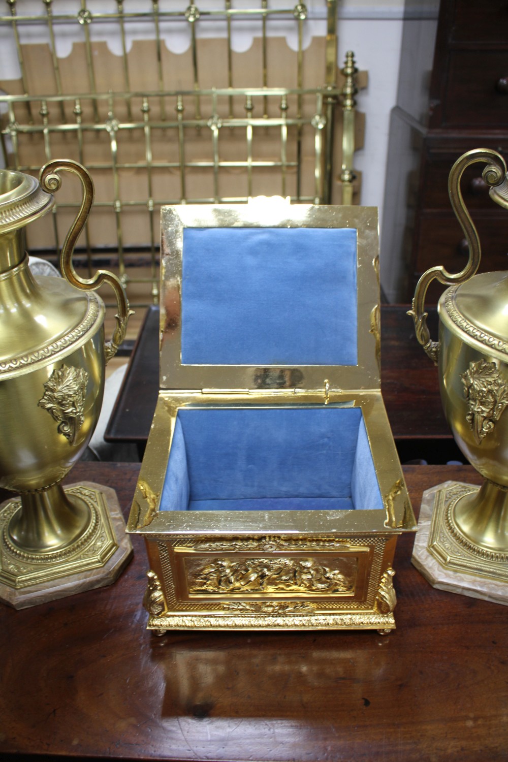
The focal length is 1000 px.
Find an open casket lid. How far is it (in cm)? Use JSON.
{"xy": [270, 297], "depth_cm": 115.0}
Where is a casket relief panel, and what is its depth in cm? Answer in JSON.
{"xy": [270, 572], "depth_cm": 98.5}
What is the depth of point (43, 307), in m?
1.00
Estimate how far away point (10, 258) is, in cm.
96.6
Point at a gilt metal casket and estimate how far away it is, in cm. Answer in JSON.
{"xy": [271, 426], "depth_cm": 115.5}
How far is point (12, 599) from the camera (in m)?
1.04
